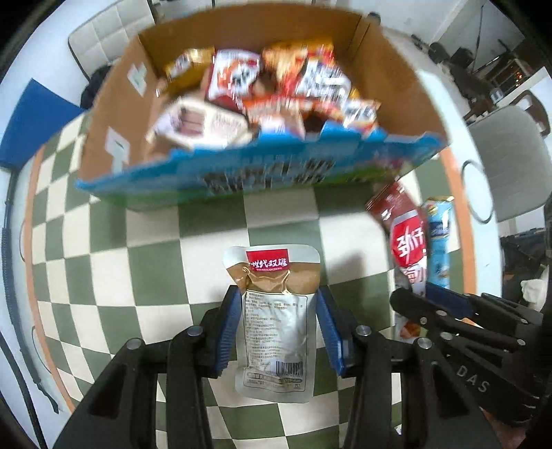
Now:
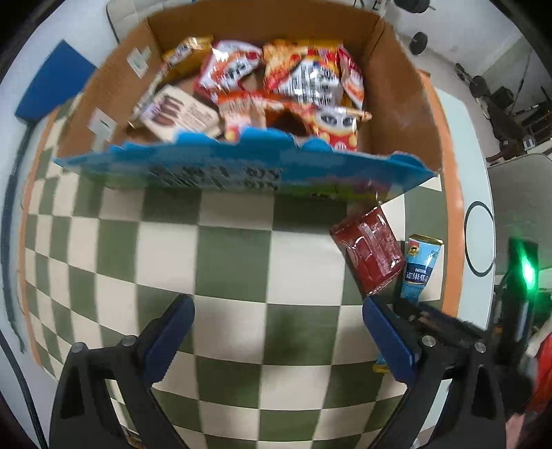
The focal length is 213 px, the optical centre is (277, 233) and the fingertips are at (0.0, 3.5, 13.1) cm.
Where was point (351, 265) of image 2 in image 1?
[388, 234]
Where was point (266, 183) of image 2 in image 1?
[316, 175]
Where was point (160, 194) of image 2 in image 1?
[197, 208]
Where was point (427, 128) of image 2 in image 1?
[430, 108]
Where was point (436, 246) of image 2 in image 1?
[448, 203]
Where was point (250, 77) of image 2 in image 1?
[256, 83]
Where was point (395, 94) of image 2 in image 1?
[392, 82]
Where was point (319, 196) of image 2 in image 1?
[353, 180]
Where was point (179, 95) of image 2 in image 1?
[198, 105]
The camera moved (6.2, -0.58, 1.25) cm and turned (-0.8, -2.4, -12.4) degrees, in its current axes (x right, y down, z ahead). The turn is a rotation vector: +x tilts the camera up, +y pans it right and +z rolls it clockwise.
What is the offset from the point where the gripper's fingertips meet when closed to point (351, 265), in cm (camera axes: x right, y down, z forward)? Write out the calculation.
Same point in image 1: (388, 234)
Lens distortion: too large to triangulate
Estimated depth ≈ 21.2 cm
Right of the camera ≈ 7.7 cm
Down from the camera ≈ 3.3 cm
From the fingertips = (right, down, depth) - fingertips = (7.7, 3.3, 21.2) - (0.0, 3.5, 13.1) = (7.7, -0.2, 8.1) cm
Between the fingers? no
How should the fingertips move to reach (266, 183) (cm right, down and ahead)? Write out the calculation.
Same point in image 1: (316, 175)
Lens distortion: small
Corrected for the turn = (316, 175) rotated by (0.8, 2.4, 12.4) degrees = (337, 182)
Parallax in x = 337 - 266 = 71 px
Pixels from centre = 337 - 277 = 60 px
Depth = (focal length * move right - pixels from centre * move ahead) / parallax = (213 * 6.2 - 60 * 1.25) / 71 = (1320.6 - 75) / 71 = 1245.6 / 71 = 17.5 cm
Right of the camera = (x - centre x) * depth / focal length = (266 - 277) * 17.5 / 213 = -0.9 cm
Down from the camera = (y - centre y) * depth / focal length = (183 - 233) * 17.5 / 213 = -4.1 cm
From the fingertips = (right, down, depth) - fingertips = (-0.9, -4.1, 17.5) - (0.0, 3.5, 13.1) = (-0.9, -7.6, 4.4) cm
Between the fingers? no
